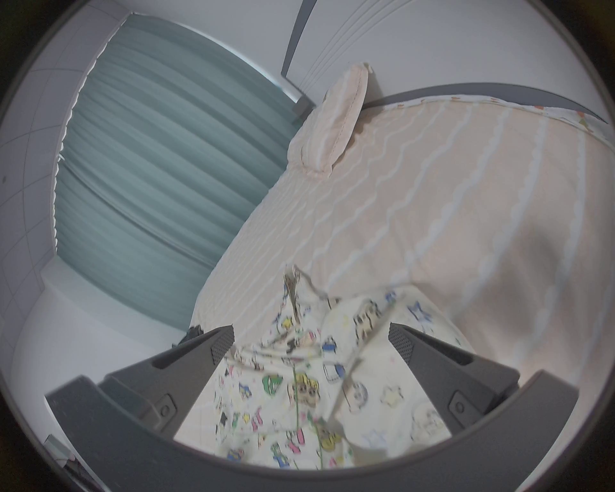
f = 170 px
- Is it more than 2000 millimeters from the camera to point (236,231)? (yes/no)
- no
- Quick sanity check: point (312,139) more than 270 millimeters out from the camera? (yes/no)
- yes
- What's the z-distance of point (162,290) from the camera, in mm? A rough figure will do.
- approximately 1651 millimeters
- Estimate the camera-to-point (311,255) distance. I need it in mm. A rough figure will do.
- approximately 353 millimeters
